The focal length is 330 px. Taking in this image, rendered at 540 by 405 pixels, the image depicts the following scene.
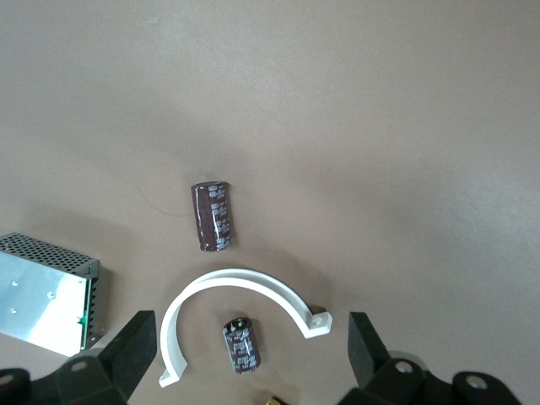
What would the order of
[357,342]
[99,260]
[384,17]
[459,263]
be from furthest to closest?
[99,260]
[459,263]
[384,17]
[357,342]

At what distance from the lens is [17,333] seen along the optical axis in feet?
1.137

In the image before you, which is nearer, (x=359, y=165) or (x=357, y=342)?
(x=357, y=342)

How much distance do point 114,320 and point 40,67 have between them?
0.900 ft

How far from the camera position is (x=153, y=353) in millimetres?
147

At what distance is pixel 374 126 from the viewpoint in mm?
281

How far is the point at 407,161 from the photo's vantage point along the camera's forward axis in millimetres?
283

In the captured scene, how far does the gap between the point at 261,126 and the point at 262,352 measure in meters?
0.234

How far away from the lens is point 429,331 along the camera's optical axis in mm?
314

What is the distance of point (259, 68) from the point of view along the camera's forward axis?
0.284 meters

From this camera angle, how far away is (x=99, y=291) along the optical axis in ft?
1.194

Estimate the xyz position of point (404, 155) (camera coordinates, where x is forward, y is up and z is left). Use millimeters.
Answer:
(282, 44, -114)

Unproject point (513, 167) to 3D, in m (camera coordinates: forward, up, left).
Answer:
(0.271, 0.032, -0.201)

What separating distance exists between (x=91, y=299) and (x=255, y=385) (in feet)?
0.646

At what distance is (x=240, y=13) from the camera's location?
10.87 inches

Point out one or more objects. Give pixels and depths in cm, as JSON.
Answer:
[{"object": "bracket", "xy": [240, 283], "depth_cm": 30.9}]

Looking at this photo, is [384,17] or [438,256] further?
[438,256]

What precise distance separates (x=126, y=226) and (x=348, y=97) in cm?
25.2
